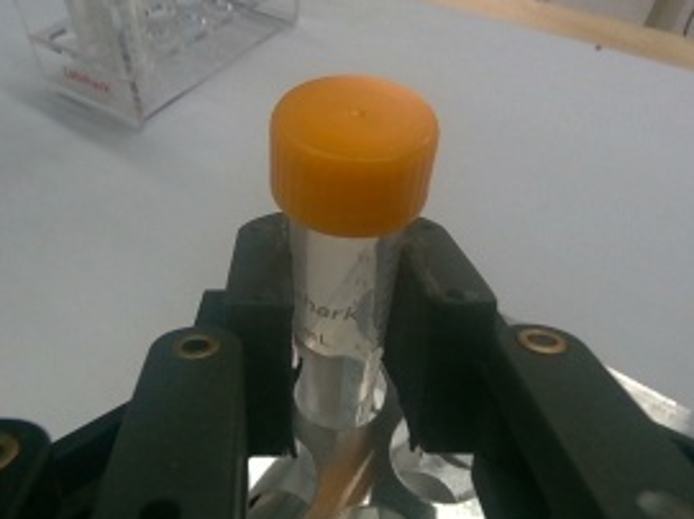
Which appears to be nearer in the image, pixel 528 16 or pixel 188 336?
pixel 188 336

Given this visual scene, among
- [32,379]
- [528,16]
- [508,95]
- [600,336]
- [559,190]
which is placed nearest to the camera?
[32,379]

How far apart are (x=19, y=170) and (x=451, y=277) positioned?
263 mm

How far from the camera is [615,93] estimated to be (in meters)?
0.341

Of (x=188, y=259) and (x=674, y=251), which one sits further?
(x=674, y=251)

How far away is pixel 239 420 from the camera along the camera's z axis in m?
0.060

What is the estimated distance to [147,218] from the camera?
0.249m

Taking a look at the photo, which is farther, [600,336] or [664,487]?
[600,336]

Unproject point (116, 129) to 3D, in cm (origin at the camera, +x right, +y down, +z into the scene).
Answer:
(-12.6, -7.1, 29.3)

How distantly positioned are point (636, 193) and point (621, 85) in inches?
4.03

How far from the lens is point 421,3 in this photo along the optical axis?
0.418 metres

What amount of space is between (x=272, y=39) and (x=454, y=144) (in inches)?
6.03

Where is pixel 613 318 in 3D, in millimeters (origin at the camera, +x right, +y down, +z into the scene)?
(103, 23, 226)

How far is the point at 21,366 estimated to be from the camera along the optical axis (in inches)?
7.59

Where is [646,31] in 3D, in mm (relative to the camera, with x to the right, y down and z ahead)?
(227, -174, 446)

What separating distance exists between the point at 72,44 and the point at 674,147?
0.322 metres

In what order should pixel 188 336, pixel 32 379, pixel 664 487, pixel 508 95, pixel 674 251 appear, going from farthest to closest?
pixel 508 95, pixel 674 251, pixel 32 379, pixel 188 336, pixel 664 487

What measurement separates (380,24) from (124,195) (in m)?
0.229

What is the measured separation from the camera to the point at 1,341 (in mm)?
199

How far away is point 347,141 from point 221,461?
34 millimetres

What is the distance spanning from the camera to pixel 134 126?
11.52 inches

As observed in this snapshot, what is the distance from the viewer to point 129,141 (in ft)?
0.938

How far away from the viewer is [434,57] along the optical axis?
363 mm
